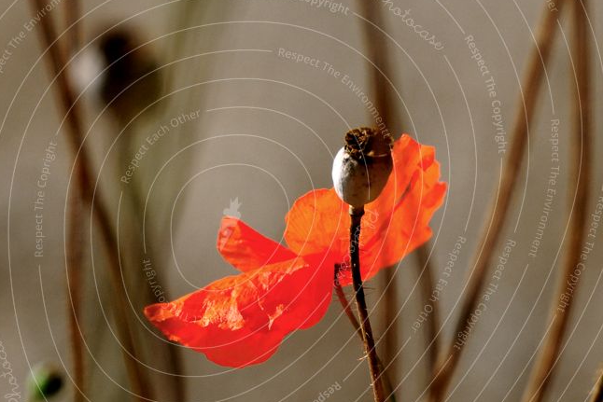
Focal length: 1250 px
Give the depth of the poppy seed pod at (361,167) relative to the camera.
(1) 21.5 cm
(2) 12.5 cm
1
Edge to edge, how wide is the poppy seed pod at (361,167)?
1.0 cm
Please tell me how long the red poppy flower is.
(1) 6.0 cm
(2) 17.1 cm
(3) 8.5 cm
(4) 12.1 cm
1
